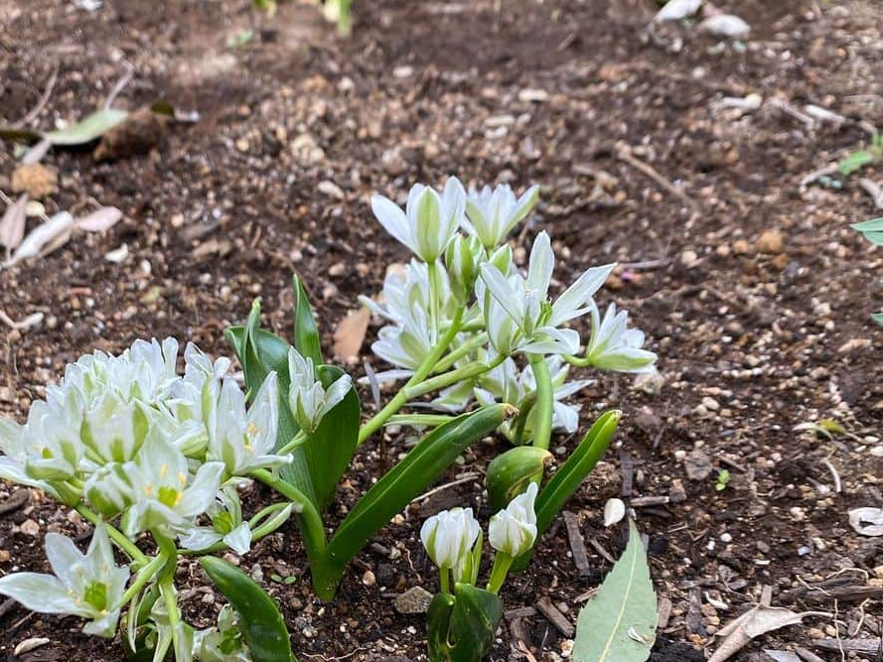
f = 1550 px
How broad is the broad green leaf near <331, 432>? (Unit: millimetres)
Maybe 28 millimetres.
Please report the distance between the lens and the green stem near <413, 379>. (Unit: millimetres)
Roughly 522 millimetres.
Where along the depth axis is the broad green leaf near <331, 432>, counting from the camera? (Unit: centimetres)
50.9 centimetres.
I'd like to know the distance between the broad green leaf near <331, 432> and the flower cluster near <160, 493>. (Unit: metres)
The distance is about 0.096 metres.
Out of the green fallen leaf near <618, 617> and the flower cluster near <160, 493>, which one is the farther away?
The green fallen leaf, I'd say.
